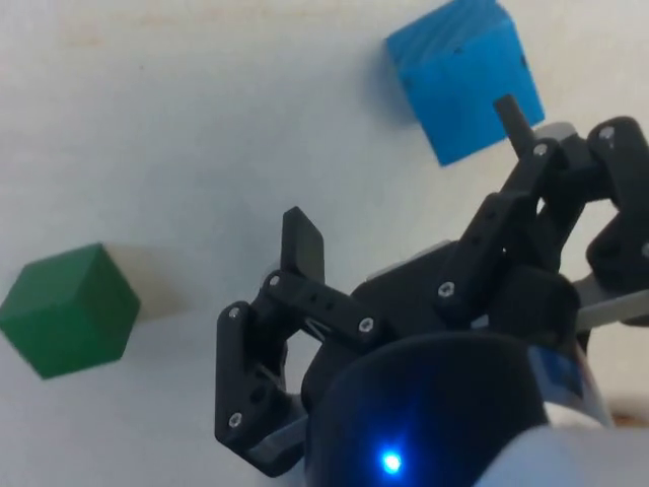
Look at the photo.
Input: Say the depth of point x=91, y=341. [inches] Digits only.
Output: 13.3
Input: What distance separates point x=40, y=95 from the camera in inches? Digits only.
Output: 12.1
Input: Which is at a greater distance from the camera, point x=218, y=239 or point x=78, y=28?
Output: point x=218, y=239
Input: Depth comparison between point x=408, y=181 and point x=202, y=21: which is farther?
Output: point x=408, y=181
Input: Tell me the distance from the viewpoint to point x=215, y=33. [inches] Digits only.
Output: 11.5
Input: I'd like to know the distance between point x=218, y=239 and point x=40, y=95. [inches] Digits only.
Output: 4.6
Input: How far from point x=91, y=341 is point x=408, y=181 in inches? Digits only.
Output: 7.6
